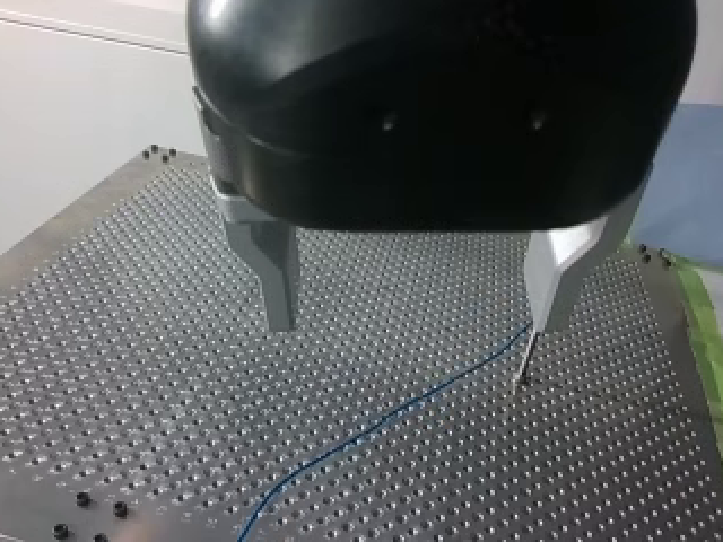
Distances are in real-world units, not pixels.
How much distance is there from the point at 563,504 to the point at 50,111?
1.514 m

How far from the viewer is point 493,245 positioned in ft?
3.216

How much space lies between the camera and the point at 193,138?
1601mm

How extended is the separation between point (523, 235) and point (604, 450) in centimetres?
43.6

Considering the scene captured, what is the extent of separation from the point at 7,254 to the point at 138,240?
144mm

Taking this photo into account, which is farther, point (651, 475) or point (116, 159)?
point (116, 159)

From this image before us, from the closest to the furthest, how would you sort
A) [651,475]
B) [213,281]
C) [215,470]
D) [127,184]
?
[215,470] → [651,475] → [213,281] → [127,184]

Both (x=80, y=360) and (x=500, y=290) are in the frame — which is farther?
(x=500, y=290)

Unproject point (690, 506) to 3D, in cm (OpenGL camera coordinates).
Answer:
(28.7, -20.6, -59.4)

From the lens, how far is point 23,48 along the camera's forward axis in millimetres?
1569

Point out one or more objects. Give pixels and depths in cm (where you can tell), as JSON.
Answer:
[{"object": "thin post", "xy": [523, 369], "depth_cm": 71.0}, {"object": "blue cable", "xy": [385, 421]}]

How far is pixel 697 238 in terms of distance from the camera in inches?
45.06

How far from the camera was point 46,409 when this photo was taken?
0.587 meters

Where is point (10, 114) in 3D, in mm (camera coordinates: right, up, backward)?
(-845, 377, -1673)

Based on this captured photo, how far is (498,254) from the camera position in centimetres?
95.9

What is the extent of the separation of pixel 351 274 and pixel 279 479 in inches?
13.63

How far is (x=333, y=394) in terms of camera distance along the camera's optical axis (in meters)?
0.657

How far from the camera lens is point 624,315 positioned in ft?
2.822
